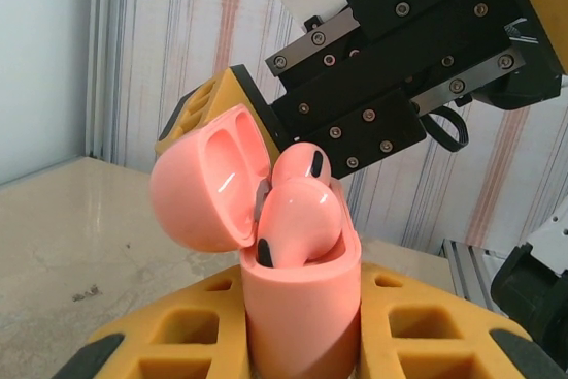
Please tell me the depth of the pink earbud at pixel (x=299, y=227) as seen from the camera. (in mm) around 66 mm
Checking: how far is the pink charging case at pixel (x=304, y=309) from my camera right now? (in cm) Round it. around 6 cm
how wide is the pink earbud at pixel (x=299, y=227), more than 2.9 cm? no
